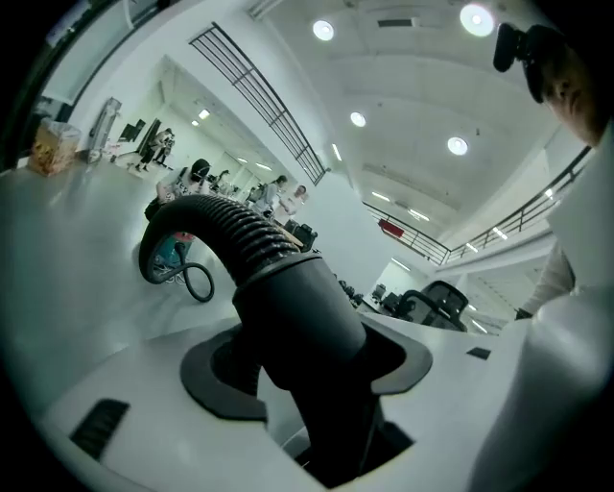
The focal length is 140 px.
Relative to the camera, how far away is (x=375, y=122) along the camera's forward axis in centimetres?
398.0

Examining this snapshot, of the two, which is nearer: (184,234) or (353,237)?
(184,234)

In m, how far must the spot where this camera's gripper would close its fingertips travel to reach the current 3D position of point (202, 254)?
2.066

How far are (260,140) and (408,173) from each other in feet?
19.730

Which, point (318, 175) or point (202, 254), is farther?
point (318, 175)

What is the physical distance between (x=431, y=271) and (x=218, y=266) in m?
6.626

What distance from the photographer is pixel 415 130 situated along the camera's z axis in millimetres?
3272

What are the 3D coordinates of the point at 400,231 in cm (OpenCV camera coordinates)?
(400.0, -51.2, 556.9)

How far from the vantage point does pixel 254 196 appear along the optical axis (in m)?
2.441

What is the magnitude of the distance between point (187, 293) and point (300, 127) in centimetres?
535.8

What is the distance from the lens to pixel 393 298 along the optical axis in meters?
1.752

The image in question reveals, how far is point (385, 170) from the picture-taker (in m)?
6.020

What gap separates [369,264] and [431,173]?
448.2 cm

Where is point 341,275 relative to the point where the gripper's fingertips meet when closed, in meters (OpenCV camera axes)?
(1.109, 1.003, 4.507)

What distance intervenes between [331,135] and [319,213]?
3458 millimetres

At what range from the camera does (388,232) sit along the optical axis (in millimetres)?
5741

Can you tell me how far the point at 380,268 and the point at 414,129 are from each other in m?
4.704

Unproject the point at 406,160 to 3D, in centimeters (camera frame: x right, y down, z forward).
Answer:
(401.6, -332.2, 473.2)

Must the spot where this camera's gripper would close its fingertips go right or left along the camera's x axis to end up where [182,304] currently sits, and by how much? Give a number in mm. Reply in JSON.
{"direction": "left", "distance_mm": 975}

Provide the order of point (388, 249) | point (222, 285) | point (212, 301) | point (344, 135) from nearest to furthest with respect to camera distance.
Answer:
1. point (212, 301)
2. point (222, 285)
3. point (388, 249)
4. point (344, 135)

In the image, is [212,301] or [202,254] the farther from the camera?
[202,254]

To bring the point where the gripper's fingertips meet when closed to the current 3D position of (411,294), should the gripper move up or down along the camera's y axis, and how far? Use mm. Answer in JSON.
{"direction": "down", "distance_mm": 277}

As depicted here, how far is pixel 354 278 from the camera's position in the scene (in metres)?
4.470

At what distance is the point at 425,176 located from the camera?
15.383 ft

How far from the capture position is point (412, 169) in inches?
193.01

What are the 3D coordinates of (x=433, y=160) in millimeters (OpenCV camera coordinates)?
(4543, -2959, 3817)

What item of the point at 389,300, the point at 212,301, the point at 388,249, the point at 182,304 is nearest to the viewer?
the point at 182,304
